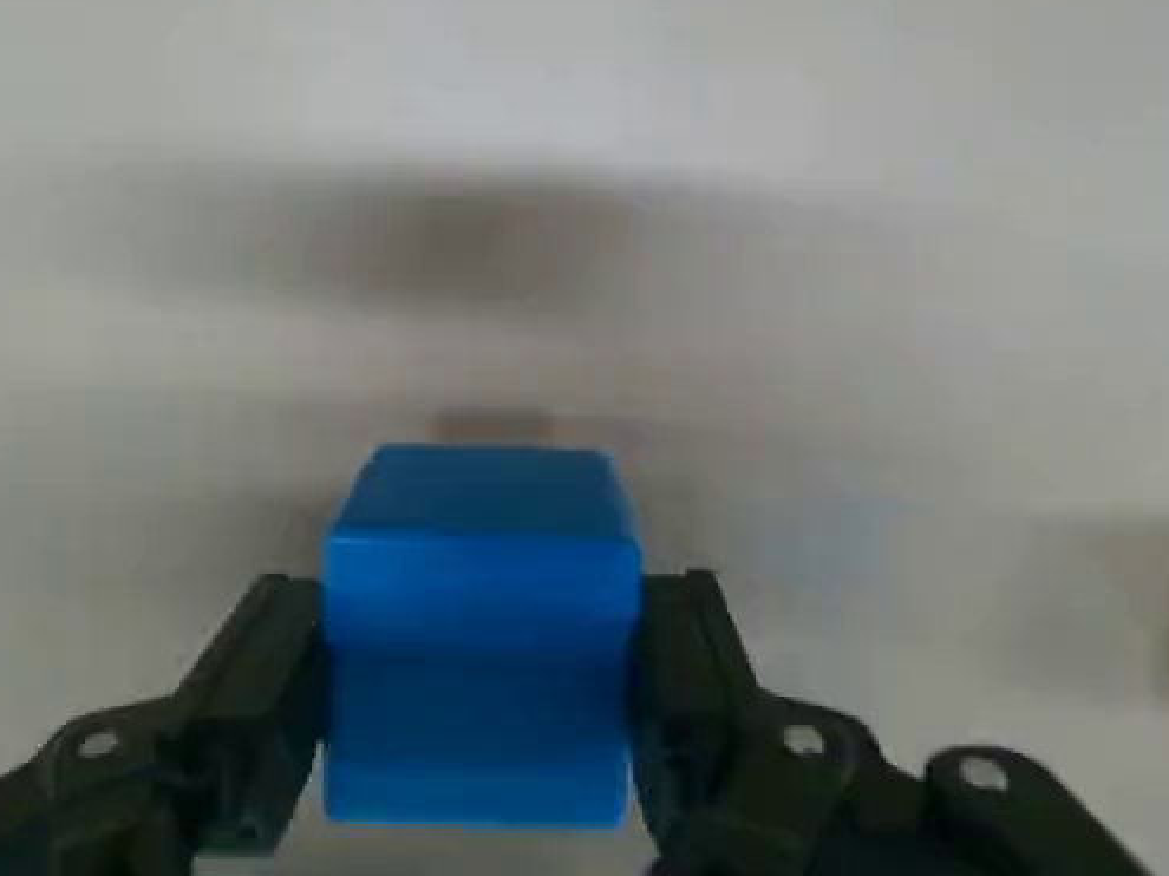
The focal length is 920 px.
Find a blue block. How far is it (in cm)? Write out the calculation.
Pixel: (482, 567)
Endpoints: (326, 631), (628, 639)
Apparent size = sqrt((628 - 326)**2 + (639 - 631)**2) = 302 px
Physical size ~ 4.1 cm
Distance = focal length * physical size / apparent size = 920 * 4.1 / 302 = 12.5 cm
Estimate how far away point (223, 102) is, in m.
0.215
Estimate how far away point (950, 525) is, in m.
0.241
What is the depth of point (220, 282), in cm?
22.2
